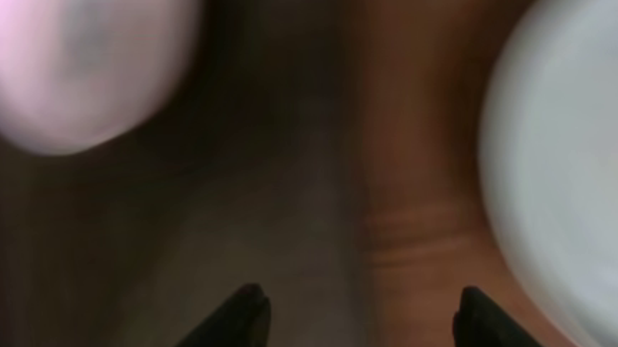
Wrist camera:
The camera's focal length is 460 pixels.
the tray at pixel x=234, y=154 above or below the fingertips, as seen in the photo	above
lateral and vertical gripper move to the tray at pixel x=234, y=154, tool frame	left: 78 mm, down: 58 mm
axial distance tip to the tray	185 mm
